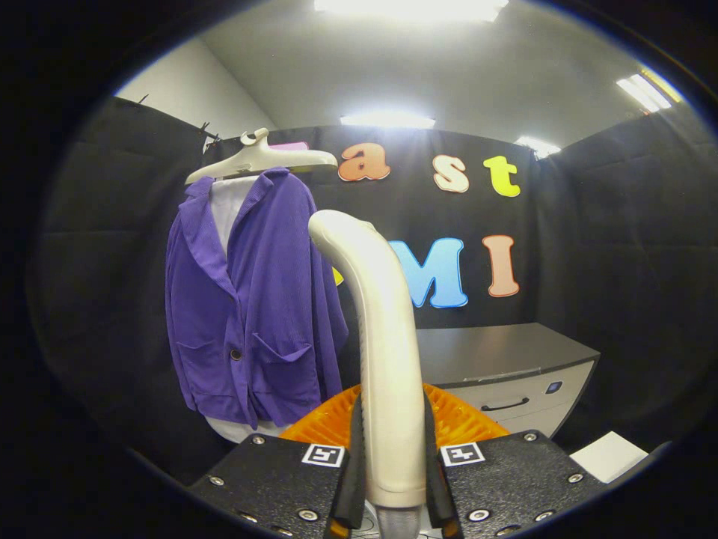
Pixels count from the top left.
Q: From the camera, how far is pixel (240, 409)?
A: 38.6 centimetres
Q: Can you tell me which is farther away, pixel (461, 106) or pixel (200, 388)?
A: Pixel (461, 106)
Q: Tell me how far it is between pixel (200, 388) and pixel (461, 106).
A: 333.3 centimetres
